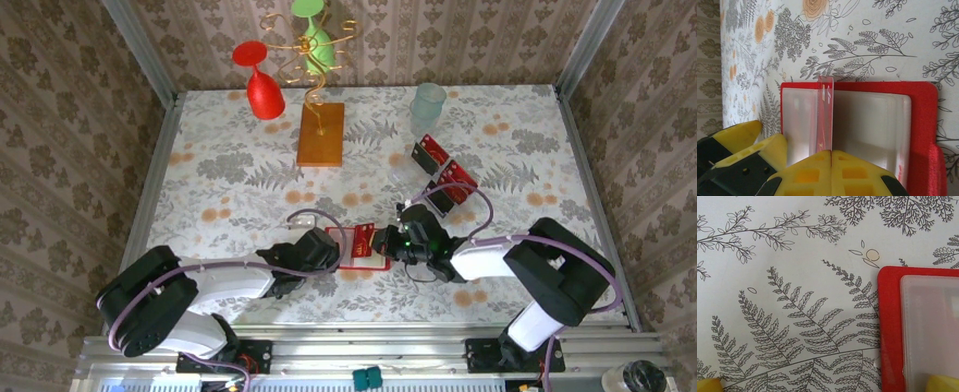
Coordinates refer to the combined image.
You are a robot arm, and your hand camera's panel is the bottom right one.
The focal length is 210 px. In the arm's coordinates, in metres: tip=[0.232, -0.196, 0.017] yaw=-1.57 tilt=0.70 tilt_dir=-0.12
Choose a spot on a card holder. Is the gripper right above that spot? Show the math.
Card holder: pixel (890, 344)
Going straight down, the gripper lands at: (822, 386)
Offset right in the image ≈ 0.033 m
Offset up in the image ≈ 0.020 m
Image right, in the arm's axes = (cos(yaw), sin(yaw)) = (cos(-1.57), sin(-1.57)) = (0.001, -1.000)
Image up, in the arm's axes = (-sin(yaw), cos(yaw)) = (1.000, 0.001)
Move = offset right × image right + offset up × image up = 0.033 × (0.001, -1.000) + 0.020 × (1.000, 0.001) = (0.020, -0.033) m
Goal = tip + move = (0.232, -0.196) + (0.020, -0.033) = (0.252, -0.229) m
Length of the move = √(0.020² + (-0.033)²) = 0.039 m
Lined up (within 0.02 m)? 0.039 ≥ 0.02, so no
